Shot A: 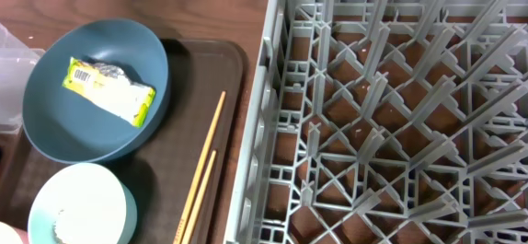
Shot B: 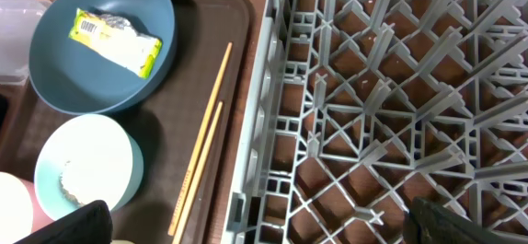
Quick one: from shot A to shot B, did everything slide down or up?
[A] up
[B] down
[A]
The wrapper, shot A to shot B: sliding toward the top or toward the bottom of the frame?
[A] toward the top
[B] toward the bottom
[A]
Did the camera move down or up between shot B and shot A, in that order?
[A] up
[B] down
[A]
